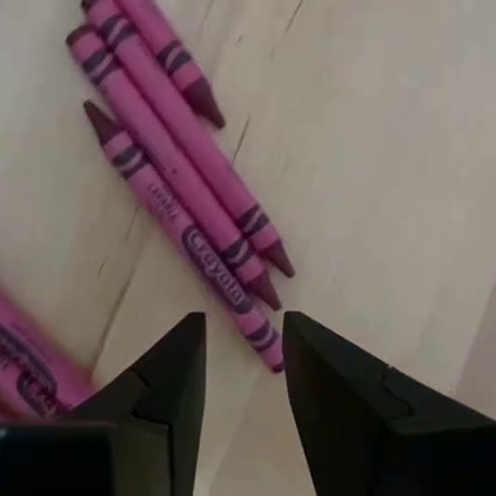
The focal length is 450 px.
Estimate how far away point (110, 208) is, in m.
0.125
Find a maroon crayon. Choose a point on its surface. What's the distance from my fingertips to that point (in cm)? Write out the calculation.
Where the fingertips would meet: pixel (250, 325), depth: about 10.9 cm
Maroon crayon: pixel (97, 61), depth: about 11.4 cm
Ahead = object depth - fingertip depth = 11.4 - 10.9 = 0.5 cm
Right of the fingertips: about -3.9 cm
Down from the fingertips: about -6.7 cm
Total distance = sqrt(ahead^2 + right^2 + down^2) = sqrt(0.5^2 + (-3.9)^2 + (-6.7)^2) = 7.8 cm
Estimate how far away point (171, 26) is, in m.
0.119
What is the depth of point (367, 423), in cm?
6.3
